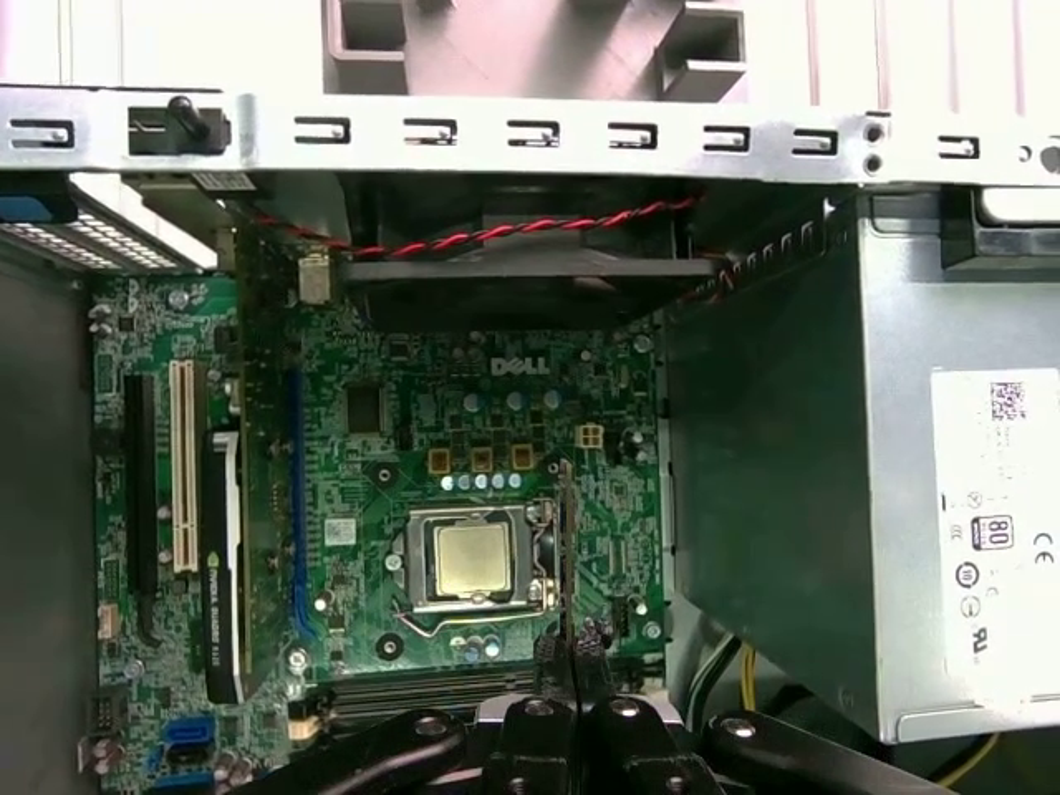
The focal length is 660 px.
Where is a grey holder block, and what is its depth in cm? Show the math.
Position in the image: (701, 57)
Edges: (656, 51), (744, 51)
Span in pixels = 744 − 656 = 88 px
Actual span ≈ 4.1 cm
Depth = focal length × actual span / span in pixels = 660 × 4.1 / 88 = 30.7 cm
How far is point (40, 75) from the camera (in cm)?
28.6
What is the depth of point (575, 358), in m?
0.301
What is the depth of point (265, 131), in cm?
13.3
